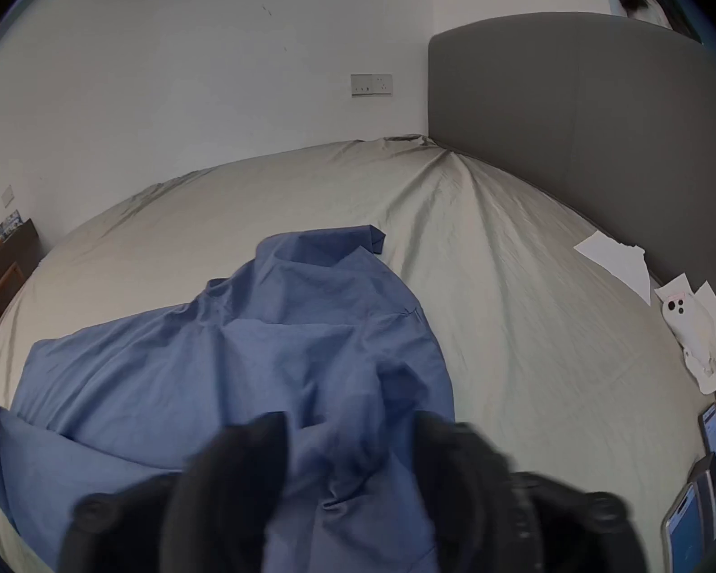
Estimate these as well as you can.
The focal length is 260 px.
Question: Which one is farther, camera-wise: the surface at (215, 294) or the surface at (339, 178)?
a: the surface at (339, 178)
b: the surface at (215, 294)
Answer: a

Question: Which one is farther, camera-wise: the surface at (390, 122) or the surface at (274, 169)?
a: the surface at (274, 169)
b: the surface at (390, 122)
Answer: b

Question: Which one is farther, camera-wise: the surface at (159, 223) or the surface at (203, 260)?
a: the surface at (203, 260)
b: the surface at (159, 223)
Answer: b

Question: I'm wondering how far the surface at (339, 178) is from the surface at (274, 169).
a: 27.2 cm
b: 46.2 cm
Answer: a

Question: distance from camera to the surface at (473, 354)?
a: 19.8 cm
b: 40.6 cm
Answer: a

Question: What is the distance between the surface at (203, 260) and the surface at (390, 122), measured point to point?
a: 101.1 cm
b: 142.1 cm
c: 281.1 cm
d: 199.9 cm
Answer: a

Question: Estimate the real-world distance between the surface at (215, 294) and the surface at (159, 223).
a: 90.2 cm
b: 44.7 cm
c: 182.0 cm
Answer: b

